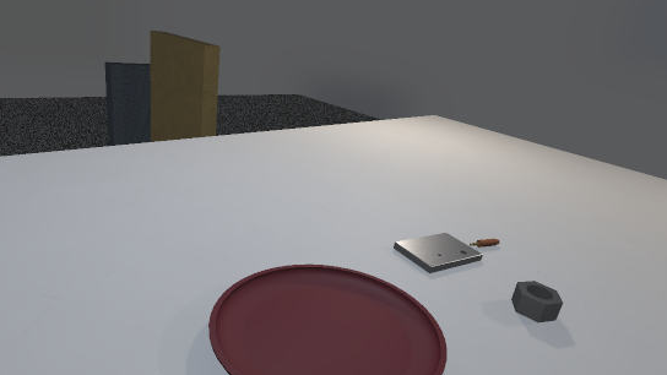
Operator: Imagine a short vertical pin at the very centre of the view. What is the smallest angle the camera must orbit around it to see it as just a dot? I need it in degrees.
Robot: 71
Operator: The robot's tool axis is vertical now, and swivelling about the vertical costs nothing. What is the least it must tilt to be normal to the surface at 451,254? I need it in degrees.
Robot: 1
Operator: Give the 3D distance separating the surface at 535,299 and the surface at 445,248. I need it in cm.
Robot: 13
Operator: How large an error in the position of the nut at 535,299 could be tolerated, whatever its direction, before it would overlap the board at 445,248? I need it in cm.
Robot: 7
